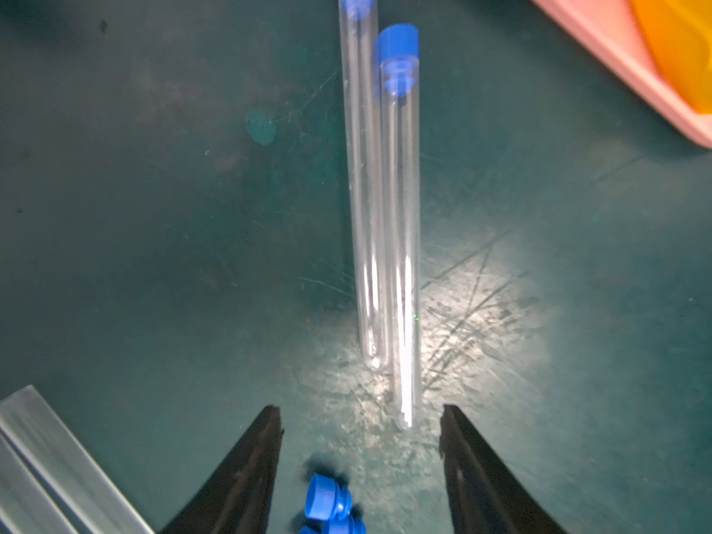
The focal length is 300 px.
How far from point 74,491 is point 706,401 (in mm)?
316

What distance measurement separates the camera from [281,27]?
0.119m

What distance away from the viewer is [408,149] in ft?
0.407

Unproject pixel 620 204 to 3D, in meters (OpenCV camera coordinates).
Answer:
(0.117, -0.026, 0.128)

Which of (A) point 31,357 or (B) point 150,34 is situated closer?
(B) point 150,34

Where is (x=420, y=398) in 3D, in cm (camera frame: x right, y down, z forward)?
(3.1, 5.9, 14.4)

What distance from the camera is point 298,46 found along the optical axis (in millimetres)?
120

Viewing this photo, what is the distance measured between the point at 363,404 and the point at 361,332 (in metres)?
0.035

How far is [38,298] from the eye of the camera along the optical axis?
5.48 inches

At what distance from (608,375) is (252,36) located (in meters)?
0.214

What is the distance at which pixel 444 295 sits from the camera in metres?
0.136

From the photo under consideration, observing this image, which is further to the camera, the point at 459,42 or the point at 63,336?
the point at 63,336

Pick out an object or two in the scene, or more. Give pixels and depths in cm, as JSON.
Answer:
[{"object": "blue stopper", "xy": [397, 50], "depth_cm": 11.1}]

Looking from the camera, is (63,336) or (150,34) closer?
(150,34)

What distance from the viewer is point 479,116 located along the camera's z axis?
0.123 meters

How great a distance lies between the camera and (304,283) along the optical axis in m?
0.137

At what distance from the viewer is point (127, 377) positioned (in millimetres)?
145

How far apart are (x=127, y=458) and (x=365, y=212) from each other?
6.39 inches
